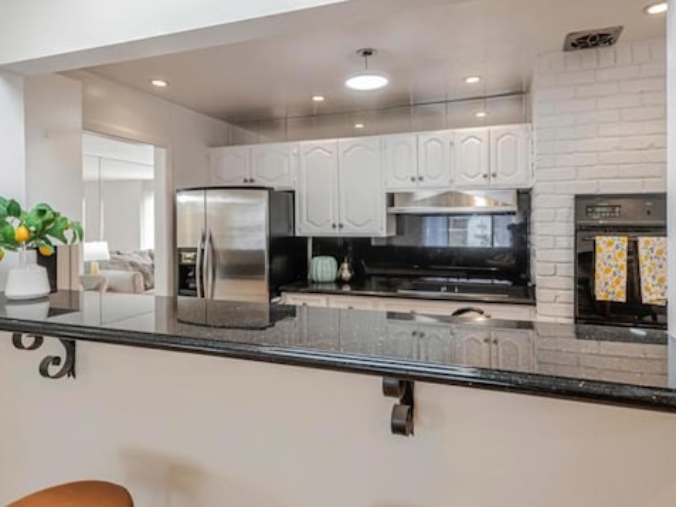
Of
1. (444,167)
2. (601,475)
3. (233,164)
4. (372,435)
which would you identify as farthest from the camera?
(233,164)

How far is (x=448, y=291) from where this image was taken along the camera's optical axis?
3.55m

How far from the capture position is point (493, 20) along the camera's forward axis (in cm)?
236

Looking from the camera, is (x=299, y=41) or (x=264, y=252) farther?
(x=264, y=252)

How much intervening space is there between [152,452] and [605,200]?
2.51m

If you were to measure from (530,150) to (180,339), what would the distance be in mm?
2910

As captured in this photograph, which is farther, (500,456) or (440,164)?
(440,164)

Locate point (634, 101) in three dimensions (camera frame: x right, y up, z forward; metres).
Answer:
(1.79, 0.92, 2.66)

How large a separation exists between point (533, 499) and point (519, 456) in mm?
99

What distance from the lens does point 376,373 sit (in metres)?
0.91

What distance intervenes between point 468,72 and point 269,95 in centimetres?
156

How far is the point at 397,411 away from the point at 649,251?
2062 millimetres

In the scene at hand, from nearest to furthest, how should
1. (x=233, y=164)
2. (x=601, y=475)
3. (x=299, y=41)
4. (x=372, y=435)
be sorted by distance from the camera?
(x=601, y=475) → (x=372, y=435) → (x=299, y=41) → (x=233, y=164)

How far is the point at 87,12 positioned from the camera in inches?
61.2

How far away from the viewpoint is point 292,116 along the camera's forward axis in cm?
436

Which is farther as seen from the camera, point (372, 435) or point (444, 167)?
point (444, 167)

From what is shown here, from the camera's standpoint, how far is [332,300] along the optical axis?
3.68 meters

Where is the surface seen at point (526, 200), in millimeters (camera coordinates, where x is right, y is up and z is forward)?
(1507, 426, 3581)

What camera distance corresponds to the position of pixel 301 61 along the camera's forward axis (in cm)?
293

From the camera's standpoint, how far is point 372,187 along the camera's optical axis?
3758 mm

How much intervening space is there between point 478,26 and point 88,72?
2.58 m

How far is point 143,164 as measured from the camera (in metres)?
7.38

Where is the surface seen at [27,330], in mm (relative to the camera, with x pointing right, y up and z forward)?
(-859, -212, 1316)
